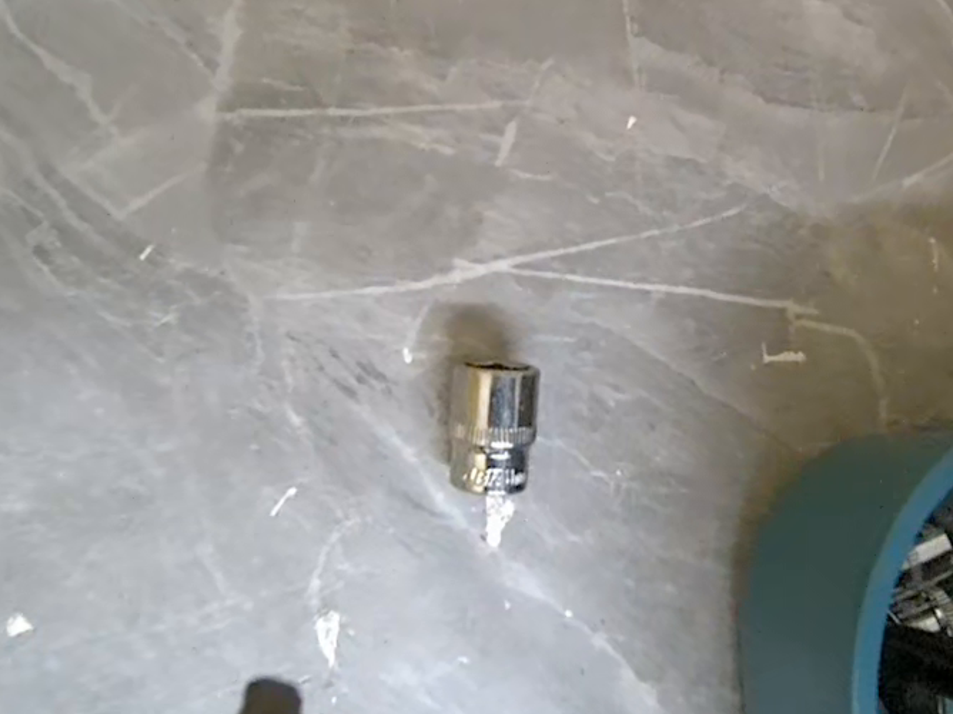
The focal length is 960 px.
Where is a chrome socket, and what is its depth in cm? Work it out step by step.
Location: (494, 426)
Edge pixels: (491, 495), (495, 363)
Apparent span = sqrt((495 - 491)^2 + (495 - 363)^2) = 132 px
Physical span ≈ 2.7 cm
Distance = focal length * physical span / apparent span = 960 * 2.7 / 132 = 19.6 cm
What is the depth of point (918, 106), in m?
0.27
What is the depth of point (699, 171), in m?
0.24
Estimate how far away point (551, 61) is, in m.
0.23
